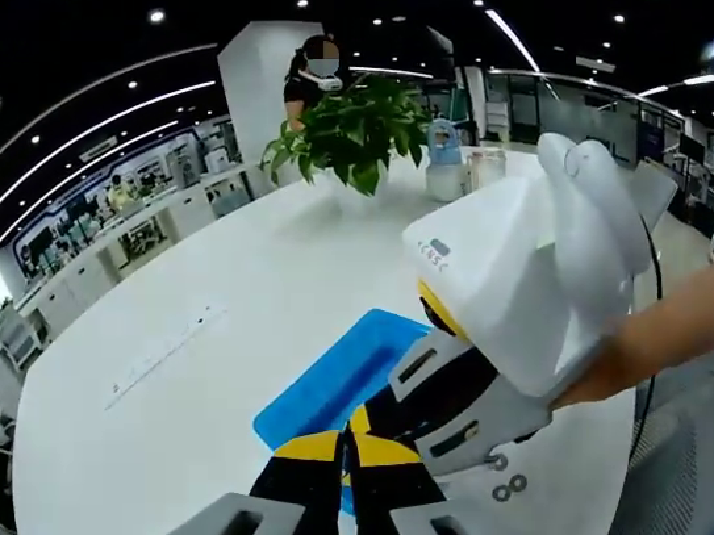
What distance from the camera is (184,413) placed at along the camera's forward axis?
9.86 inches

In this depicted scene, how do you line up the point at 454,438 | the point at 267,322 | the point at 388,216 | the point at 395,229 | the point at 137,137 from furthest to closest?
1. the point at 137,137
2. the point at 388,216
3. the point at 395,229
4. the point at 267,322
5. the point at 454,438

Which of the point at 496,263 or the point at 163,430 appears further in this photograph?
the point at 163,430

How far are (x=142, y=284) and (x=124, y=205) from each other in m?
3.541

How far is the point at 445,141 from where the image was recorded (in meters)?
0.583

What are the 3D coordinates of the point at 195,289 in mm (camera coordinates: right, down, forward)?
(-331, 40, 499)

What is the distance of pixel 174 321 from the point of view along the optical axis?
0.417 m

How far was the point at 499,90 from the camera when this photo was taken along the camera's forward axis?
407.2cm

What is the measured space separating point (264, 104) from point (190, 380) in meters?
2.841

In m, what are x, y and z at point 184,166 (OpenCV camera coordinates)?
(-1.793, -1.119, 2.390)

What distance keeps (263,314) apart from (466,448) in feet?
1.149

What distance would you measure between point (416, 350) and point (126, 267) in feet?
14.189

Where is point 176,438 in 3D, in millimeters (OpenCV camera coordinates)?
(-204, 188, 220)

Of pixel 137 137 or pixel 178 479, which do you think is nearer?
pixel 178 479

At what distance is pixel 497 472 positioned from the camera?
0.516 ft

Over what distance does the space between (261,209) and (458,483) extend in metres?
0.891

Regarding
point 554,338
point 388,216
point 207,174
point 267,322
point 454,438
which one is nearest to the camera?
point 554,338

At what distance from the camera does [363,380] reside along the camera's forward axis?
26.2cm

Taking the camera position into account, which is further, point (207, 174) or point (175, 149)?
point (175, 149)

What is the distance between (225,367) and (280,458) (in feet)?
0.933

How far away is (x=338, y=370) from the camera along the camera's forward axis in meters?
0.248

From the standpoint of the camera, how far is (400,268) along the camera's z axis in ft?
1.413

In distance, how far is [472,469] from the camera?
0.166 meters
